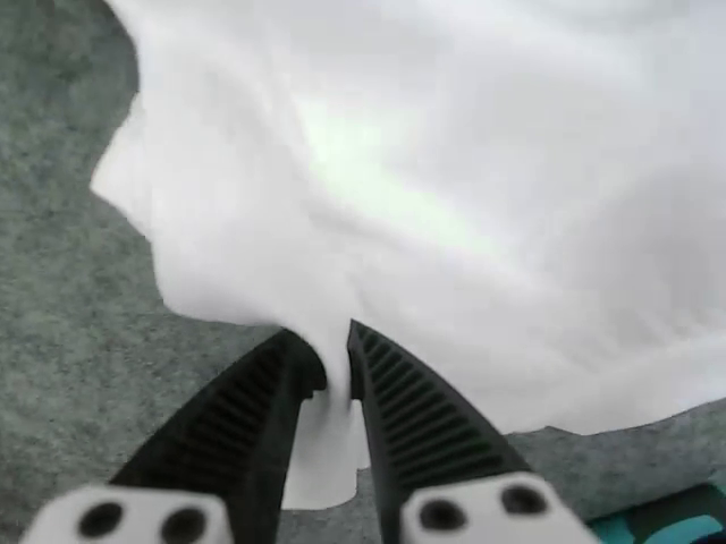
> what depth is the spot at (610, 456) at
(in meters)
0.203m
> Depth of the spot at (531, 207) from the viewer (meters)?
0.151m
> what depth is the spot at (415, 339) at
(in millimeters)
160mm
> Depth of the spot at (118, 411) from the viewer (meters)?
0.179m
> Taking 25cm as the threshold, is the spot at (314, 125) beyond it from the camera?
no
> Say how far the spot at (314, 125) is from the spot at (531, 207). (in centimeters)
6.7cm
